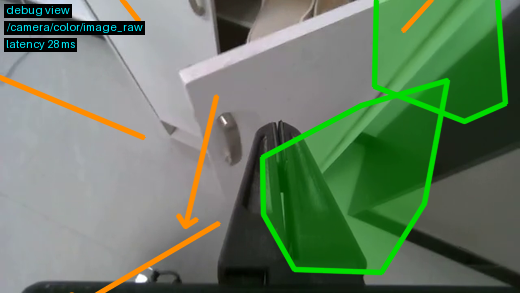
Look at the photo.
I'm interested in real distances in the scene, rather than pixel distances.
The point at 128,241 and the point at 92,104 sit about 570 millimeters from each other.
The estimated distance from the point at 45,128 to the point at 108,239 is 515 millimeters.
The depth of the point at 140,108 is 1058 millimeters.
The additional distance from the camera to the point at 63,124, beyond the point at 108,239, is 150 millimeters.
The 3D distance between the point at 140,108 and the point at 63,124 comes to 300 millimeters.
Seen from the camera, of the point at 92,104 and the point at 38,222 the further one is the point at 92,104.
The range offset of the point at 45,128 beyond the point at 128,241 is 144 millimeters.
